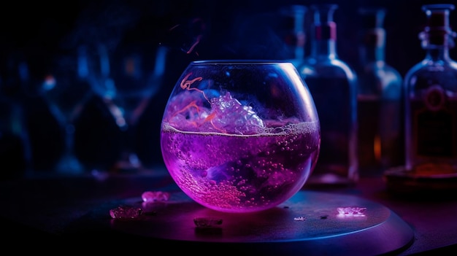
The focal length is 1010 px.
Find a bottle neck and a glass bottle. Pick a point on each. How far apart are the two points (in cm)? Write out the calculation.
Bottle neck: pixel (325, 40), depth: about 153.7 cm
Glass bottle: pixel (332, 102), depth: about 154.3 cm
Difference across the image: about 9.5 cm
Depth difference = 154.3 - 153.7 = 0.6 cm
Straight-line distance = sqrt(difference across the image^2 + depth difference^2) = sqrt(9.5^2 + 0.6^2) = 9.5 cm
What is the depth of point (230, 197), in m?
1.174
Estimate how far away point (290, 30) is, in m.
1.606
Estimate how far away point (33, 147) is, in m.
1.914
